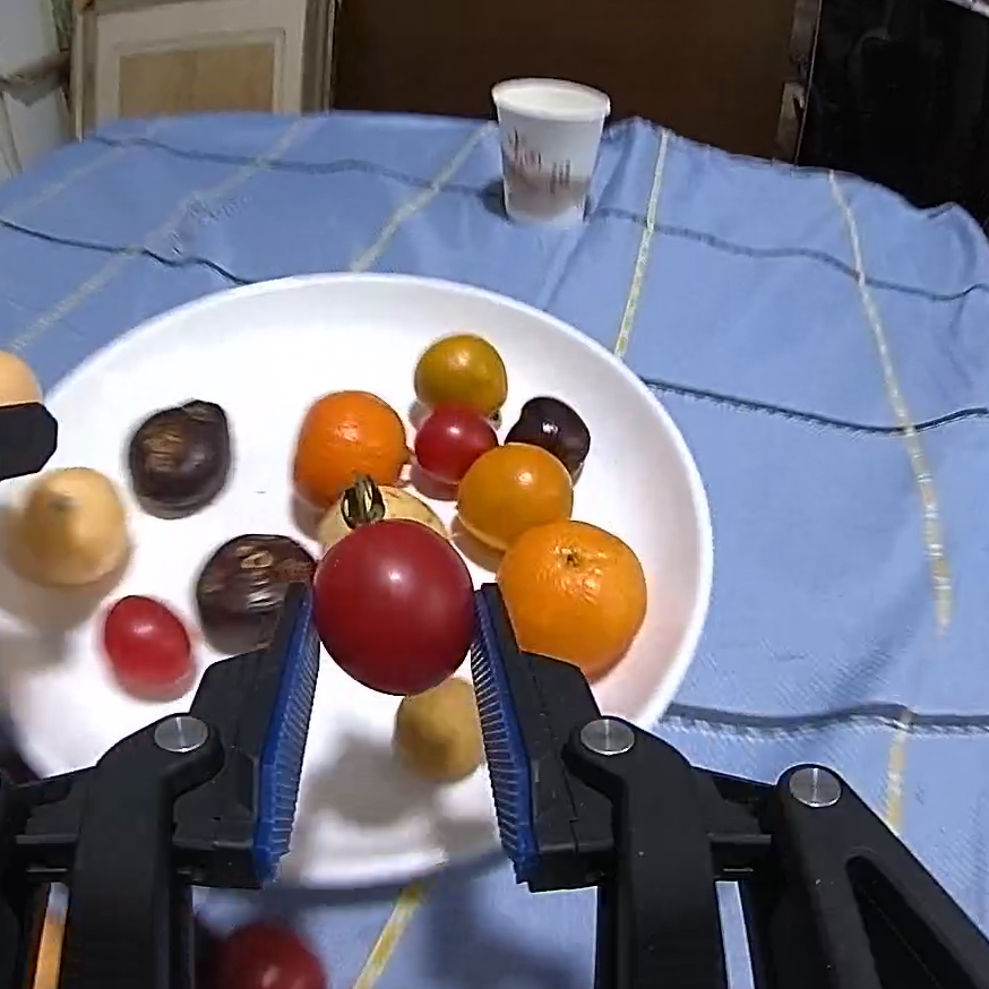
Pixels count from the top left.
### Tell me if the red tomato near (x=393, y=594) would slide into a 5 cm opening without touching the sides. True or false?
True

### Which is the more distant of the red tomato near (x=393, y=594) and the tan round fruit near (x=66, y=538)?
My answer is the tan round fruit.

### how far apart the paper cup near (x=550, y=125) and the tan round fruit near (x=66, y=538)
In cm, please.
Best guess: 33.7 cm.

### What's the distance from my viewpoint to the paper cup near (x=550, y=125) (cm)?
37.6 cm or so.

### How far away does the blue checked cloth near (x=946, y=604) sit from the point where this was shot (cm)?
Somewhere near 19.6 cm.

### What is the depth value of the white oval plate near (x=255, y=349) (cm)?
31.2 cm or so.

